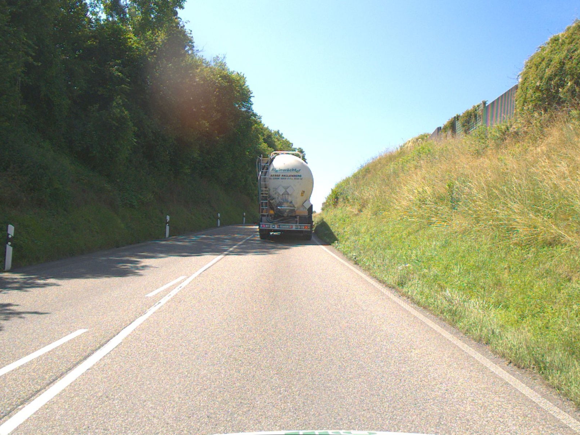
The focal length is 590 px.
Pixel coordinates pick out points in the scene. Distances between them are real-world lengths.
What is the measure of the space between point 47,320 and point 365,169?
97.9 feet

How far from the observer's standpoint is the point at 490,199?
579 inches

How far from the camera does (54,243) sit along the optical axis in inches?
700

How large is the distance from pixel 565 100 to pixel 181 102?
22827 millimetres

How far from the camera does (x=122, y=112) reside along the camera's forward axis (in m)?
27.8

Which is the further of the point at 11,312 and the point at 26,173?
the point at 26,173

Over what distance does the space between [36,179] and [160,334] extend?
1424 centimetres

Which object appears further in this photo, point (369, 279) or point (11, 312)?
point (369, 279)

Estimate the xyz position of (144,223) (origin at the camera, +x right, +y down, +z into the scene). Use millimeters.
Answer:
(-6925, 274, 28003)

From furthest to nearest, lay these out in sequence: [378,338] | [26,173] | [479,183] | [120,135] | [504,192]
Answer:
[120,135] → [26,173] → [479,183] → [504,192] → [378,338]

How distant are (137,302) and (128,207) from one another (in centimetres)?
1849

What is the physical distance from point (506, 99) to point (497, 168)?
14493 millimetres

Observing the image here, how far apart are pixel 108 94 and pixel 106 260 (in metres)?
17.7

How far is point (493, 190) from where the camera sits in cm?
1441

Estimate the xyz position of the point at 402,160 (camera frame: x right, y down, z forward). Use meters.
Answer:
(5.92, -2.86, 30.71)

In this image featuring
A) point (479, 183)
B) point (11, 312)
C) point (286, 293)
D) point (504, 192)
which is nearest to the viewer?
point (11, 312)

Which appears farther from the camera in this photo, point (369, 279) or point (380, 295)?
point (369, 279)

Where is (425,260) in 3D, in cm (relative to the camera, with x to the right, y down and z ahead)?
(329, 98, 1417)

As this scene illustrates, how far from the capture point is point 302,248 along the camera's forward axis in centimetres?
2354

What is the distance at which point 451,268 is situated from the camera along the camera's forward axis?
12.3 meters

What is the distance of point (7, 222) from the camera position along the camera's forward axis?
16.4 m

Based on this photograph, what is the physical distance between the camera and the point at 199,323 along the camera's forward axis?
8096 millimetres

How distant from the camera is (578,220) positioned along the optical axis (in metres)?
10.4
